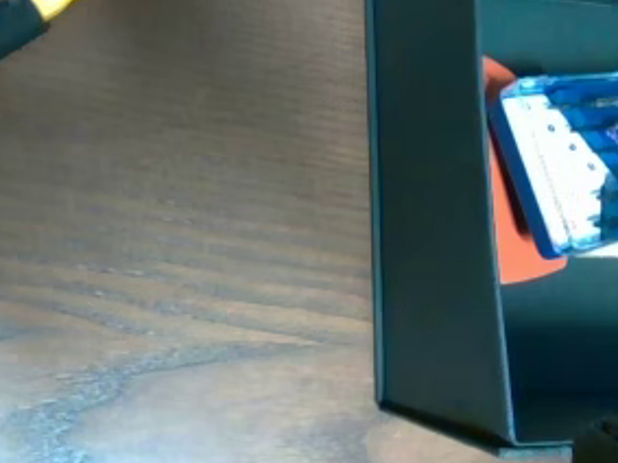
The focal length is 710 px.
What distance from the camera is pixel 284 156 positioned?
0.28 m

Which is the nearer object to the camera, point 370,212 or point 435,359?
point 435,359

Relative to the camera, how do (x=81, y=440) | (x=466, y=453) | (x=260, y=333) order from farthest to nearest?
(x=466, y=453)
(x=260, y=333)
(x=81, y=440)

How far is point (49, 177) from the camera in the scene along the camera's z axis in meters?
0.25

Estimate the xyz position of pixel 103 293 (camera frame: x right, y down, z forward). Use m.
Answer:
(-0.076, 0.023, 0.255)

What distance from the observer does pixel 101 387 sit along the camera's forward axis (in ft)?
0.83

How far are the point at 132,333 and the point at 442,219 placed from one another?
0.12m

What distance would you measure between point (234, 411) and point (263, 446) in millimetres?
17

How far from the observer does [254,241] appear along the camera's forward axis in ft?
0.91

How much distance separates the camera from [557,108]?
0.971 feet

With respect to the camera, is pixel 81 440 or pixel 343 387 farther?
pixel 343 387

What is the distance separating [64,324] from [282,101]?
121 millimetres

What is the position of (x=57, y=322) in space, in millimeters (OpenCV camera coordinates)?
(-91, 33, 249)

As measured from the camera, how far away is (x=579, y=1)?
33.7 centimetres

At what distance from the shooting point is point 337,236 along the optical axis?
0.950ft

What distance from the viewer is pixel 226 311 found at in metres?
0.27

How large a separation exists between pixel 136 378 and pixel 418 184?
0.12 metres

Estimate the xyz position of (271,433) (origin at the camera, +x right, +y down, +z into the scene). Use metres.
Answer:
(-0.015, 0.077, 0.274)

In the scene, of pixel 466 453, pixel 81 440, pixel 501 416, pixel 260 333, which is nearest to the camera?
pixel 501 416

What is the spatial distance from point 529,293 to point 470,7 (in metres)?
0.14

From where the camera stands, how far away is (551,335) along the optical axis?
1.043ft

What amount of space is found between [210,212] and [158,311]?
0.04m

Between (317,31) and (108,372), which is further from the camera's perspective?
(317,31)
